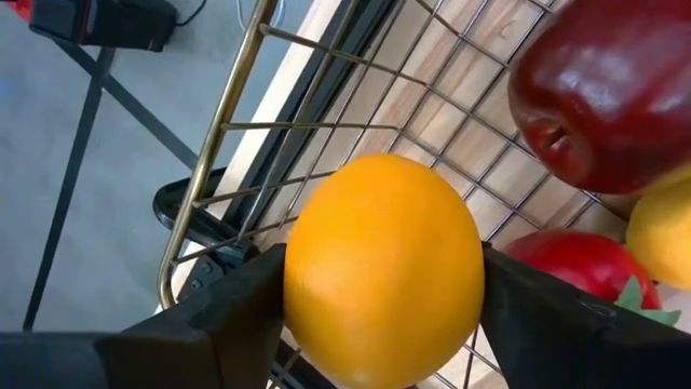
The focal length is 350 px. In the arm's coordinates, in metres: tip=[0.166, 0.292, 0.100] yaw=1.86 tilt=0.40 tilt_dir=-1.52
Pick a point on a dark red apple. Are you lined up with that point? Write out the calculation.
Dark red apple: pixel (610, 86)
Where the gripper would land: (380, 259)
Offset right in the image ≈ 0.061 m
Offset up in the image ≈ 0.052 m
Image right, in the arm's axes = (cos(yaw), sin(yaw)) = (cos(1.86), sin(1.86)) = (-0.285, 0.958)
Image up, in the arm's axes = (-sin(yaw), cos(yaw)) = (-0.958, -0.285)
Move = offset right * image right + offset up * image up = 0.061 * (-0.285, 0.958) + 0.052 * (-0.958, -0.285) = (-0.067, 0.044) m
New position = tip + move = (0.166, 0.292) + (-0.067, 0.044) = (0.099, 0.336) m
Length of the move = sqrt((-0.067)^2 + 0.044^2) = 0.080 m
Lined up (within 0.02 m)? 0.080 >= 0.02, so no
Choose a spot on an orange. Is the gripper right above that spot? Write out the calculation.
Orange: pixel (383, 271)
Where the gripper would land: (380, 259)
Offset right in the image ≈ 0.011 m
Offset up in the image ≈ 0.011 m, ignoring height (the point only appears below the landing spot because of the viewpoint)
Image right, in the arm's axes = (cos(yaw), sin(yaw)) = (cos(1.86), sin(1.86)) = (-0.285, 0.958)
Image up, in the arm's axes = (-sin(yaw), cos(yaw)) = (-0.958, -0.285)
Move = offset right * image right + offset up * image up = 0.011 * (-0.285, 0.958) + 0.011 * (-0.958, -0.285) = (-0.014, 0.007) m
New position = tip + move = (0.166, 0.292) + (-0.014, 0.007) = (0.152, 0.299) m
Length of the move = sqrt((-0.014)^2 + 0.007^2) = 0.016 m
Lined up (within 0.02 m)? 0.016 < 0.02, so yes
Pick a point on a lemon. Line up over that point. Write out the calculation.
Lemon: pixel (661, 232)
Where the gripper would land: (380, 259)
Offset right in the image ≈ 0.095 m
Offset up in the image ≈ -0.003 m
Image right, in the arm's axes = (cos(yaw), sin(yaw)) = (cos(1.86), sin(1.86)) = (-0.285, 0.958)
Image up, in the arm's axes = (-sin(yaw), cos(yaw)) = (-0.958, -0.285)
Move = offset right * image right + offset up * image up = 0.095 * (-0.285, 0.958) + (-0.003) * (-0.958, -0.285) = (-0.024, 0.092) m
New position = tip + move = (0.166, 0.292) + (-0.024, 0.092) = (0.142, 0.384) m
Length of the move = sqrt((-0.024)^2 + 0.092^2) = 0.095 m
Lined up already (within 0.02 m)? 0.095 >= 0.02, so no
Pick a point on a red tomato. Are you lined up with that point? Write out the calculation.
Red tomato: pixel (572, 265)
Where the gripper would land: (380, 259)
Offset right in the image ≈ 0.065 m
Offset up in the image ≈ -0.017 m
Image right, in the arm's axes = (cos(yaw), sin(yaw)) = (cos(1.86), sin(1.86)) = (-0.285, 0.958)
Image up, in the arm's axes = (-sin(yaw), cos(yaw)) = (-0.958, -0.285)
Move = offset right * image right + offset up * image up = 0.065 * (-0.285, 0.958) + (-0.017) * (-0.958, -0.285) = (-0.002, 0.067) m
New position = tip + move = (0.166, 0.292) + (-0.002, 0.067) = (0.164, 0.359) m
Length of the move = sqrt((-0.002)^2 + 0.067^2) = 0.067 m
Lined up (within 0.02 m)? 0.067 >= 0.02, so no
